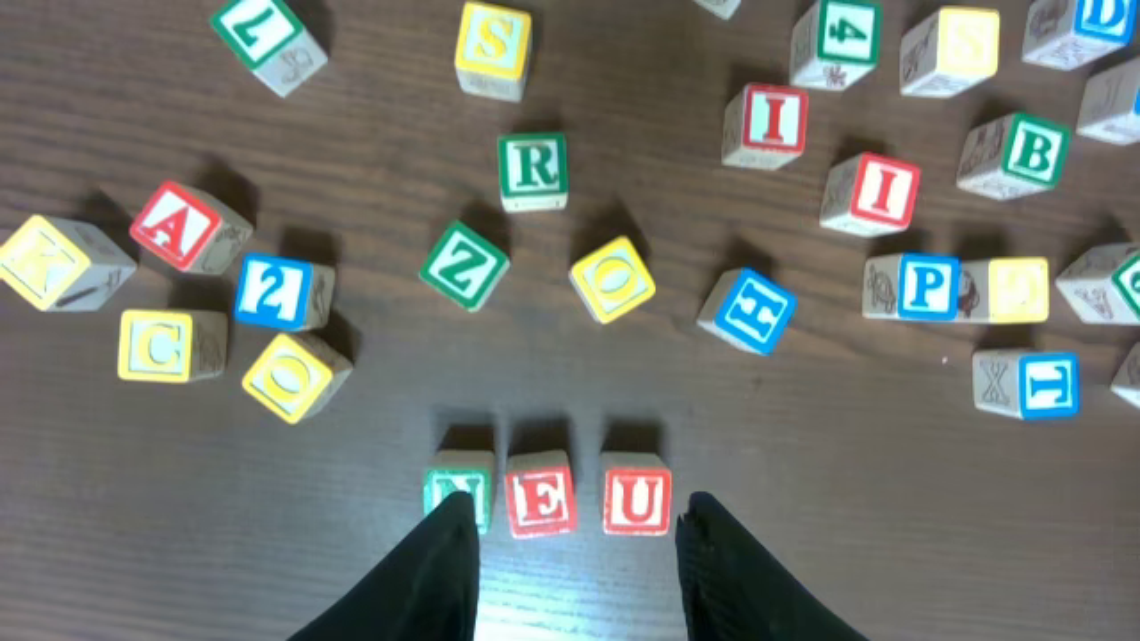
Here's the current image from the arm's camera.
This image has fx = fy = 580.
- Is the measured width of the yellow-faced cube at pixel (611, 278) above 2cm?
- yes
- To put the block at pixel (65, 267) where the yellow-faced cube at pixel (611, 278) is, should it go right or left in the photo?
- right
